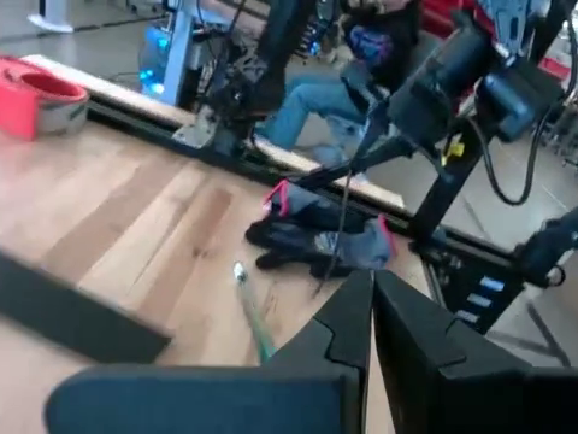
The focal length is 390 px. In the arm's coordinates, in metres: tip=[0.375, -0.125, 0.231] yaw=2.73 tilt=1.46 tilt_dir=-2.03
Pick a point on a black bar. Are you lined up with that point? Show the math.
Black bar: pixel (12, 289)
Going straight down, the gripper lands: below the image
Gap right in the image ≈ -0.207 m
Gap up in the image ≈ 0.172 m
Image right, in the arm's axes = (cos(yaw), sin(yaw)) = (cos(2.73), sin(2.73)) = (-0.916, 0.400)
Image up, in the arm's axes = (-sin(yaw), cos(yaw)) = (-0.400, -0.916)
Move = gap right × image right + gap up × image up = -0.207 × (-0.916, 0.400) + 0.172 × (-0.400, -0.916) = (0.121, -0.240) m
New position = tip + move = (0.375, -0.125) + (0.121, -0.240) = (0.496, -0.365) m
Distance to move = √(0.121² + (-0.240)²) = 0.269 m
Lined up (within 0.02 m)? 0.269 ≥ 0.02, so no
